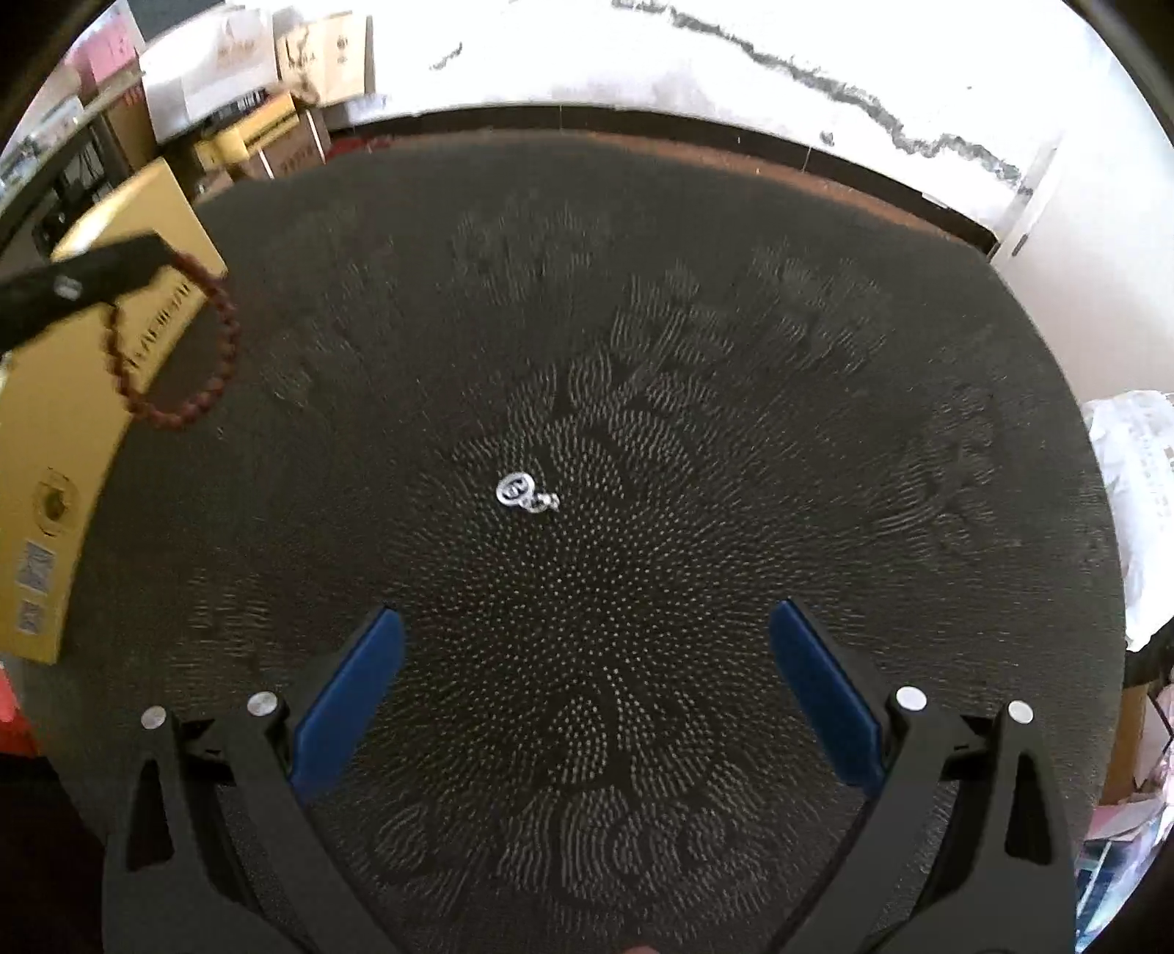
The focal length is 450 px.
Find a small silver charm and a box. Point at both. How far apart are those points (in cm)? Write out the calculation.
Small silver charm: at (515, 488), depth ≈ 15.0 cm
Box: at (303, 147), depth ≈ 89.0 cm
Offset in the image plane ≈ 135.5 cm
Depth offset = 89.0 - 15.0 = 74.0 cm
Distance = sqrt(offset in the image plane^2 + depth offset^2) = sqrt(135.5^2 + 74.0^2) = 154.4 cm
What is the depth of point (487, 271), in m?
0.195
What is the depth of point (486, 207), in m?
0.221
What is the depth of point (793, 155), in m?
1.019
